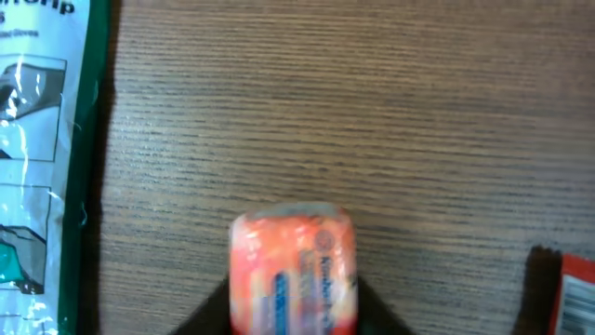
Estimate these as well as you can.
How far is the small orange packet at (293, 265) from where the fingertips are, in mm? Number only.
36
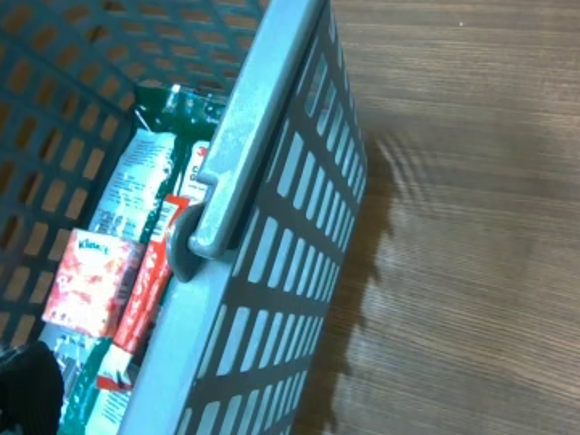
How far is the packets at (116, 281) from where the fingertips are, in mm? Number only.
336
